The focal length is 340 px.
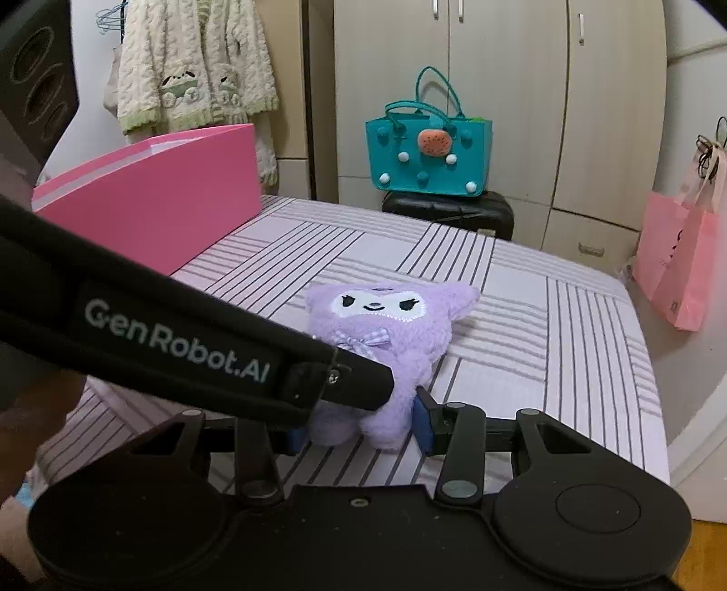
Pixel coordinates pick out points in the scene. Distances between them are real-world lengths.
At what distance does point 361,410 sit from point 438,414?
32mm

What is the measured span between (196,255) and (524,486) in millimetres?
312

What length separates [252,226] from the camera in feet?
1.131

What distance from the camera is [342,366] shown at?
100 mm

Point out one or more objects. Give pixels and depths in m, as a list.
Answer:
- pink box (155,200): 0.222 m

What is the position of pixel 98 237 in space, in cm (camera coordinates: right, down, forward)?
(-18.3, -5.3, 18.1)

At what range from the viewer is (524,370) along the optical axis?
0.178 meters

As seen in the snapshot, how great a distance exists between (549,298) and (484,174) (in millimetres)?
618

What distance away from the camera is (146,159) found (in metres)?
0.201

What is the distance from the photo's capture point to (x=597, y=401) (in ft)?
0.510

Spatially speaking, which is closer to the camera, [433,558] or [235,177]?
[433,558]

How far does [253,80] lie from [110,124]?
2.398ft

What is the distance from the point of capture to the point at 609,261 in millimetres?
881

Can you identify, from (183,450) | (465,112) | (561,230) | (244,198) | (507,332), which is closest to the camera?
(183,450)

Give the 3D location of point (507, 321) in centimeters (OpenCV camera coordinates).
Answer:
(10.1, 0.5, 21.4)

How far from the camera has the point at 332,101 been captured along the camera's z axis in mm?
1021

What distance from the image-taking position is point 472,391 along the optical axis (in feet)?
0.551

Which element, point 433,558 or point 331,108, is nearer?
point 433,558
